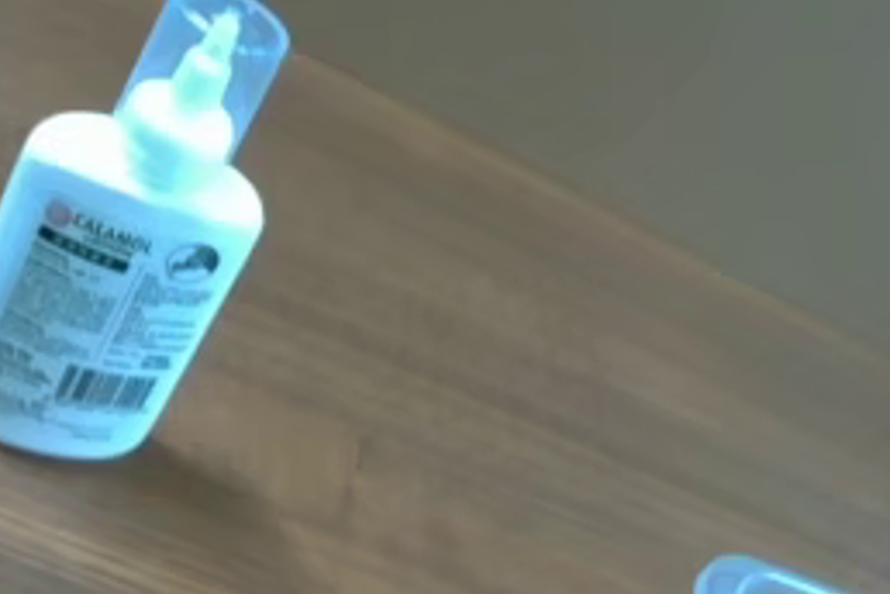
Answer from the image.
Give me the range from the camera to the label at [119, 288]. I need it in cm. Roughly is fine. 28 cm
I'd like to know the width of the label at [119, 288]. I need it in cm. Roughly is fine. 5 cm
